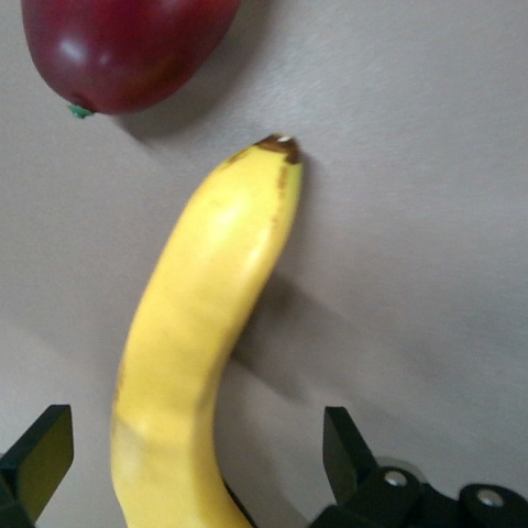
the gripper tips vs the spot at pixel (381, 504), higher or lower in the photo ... higher
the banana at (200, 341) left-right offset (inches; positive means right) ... 0.1
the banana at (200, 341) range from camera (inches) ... 5.5
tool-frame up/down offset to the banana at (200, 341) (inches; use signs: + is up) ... 1.6
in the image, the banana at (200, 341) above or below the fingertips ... above
